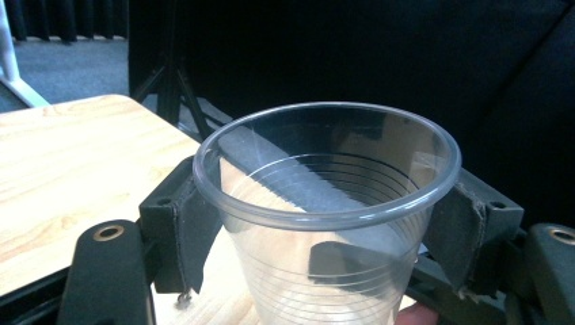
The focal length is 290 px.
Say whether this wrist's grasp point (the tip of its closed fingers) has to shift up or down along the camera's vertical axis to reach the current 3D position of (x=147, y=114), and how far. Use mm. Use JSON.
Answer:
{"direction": "up", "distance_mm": 77}

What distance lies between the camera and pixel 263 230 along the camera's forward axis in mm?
66

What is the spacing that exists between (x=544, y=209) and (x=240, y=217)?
41.67 inches

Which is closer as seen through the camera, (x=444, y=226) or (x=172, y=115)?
(x=444, y=226)

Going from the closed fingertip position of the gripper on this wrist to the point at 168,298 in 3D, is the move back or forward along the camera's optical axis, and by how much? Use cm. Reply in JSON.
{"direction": "forward", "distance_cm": 12.1}

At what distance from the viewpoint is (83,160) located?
0.320 meters

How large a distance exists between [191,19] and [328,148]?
1299 mm

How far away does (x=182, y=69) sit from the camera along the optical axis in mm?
1289

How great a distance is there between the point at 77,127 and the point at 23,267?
195 mm

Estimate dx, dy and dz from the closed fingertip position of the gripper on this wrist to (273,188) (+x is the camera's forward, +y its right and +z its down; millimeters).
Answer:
(15, -16, 5)

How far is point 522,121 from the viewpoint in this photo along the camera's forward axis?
0.779 m

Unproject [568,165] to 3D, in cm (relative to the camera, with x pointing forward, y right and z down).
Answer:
(76.4, 74.0, 1.0)

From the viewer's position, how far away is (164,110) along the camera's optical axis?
4.471 feet

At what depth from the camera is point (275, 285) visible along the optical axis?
3.01 inches

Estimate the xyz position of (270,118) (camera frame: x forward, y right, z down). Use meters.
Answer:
(0.116, -0.006, -0.017)

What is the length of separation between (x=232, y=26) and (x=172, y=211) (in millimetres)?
1312

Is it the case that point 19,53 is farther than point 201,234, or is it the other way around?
point 19,53

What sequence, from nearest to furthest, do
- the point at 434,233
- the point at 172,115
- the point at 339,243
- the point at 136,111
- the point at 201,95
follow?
the point at 339,243 < the point at 434,233 < the point at 136,111 < the point at 172,115 < the point at 201,95

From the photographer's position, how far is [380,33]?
90.9cm

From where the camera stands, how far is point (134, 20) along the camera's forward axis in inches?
44.48

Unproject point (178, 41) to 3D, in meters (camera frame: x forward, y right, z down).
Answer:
(1.216, -0.449, -0.504)

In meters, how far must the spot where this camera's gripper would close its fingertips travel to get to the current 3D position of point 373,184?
0.025

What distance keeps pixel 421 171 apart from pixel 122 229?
84mm

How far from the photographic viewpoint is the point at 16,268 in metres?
0.217

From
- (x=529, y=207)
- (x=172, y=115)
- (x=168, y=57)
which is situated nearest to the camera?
(x=529, y=207)
